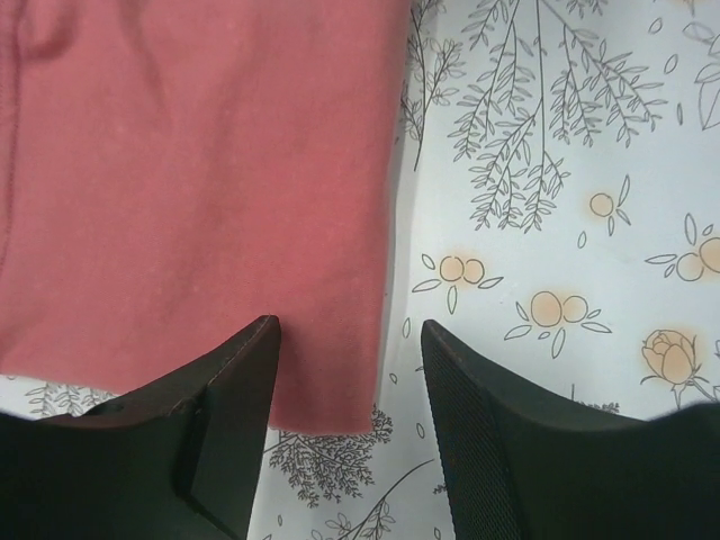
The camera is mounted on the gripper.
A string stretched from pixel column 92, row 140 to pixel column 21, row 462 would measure 17.7 centimeters.
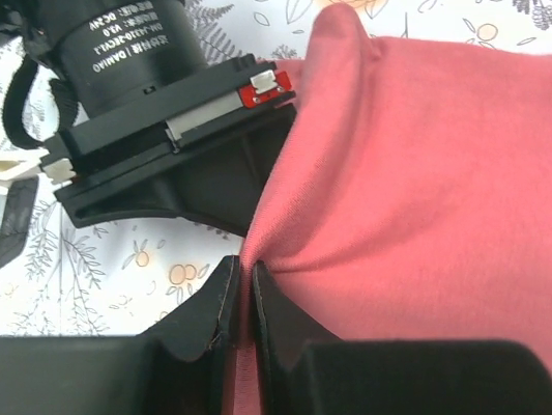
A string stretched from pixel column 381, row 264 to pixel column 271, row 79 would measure 8.3 centimeters.
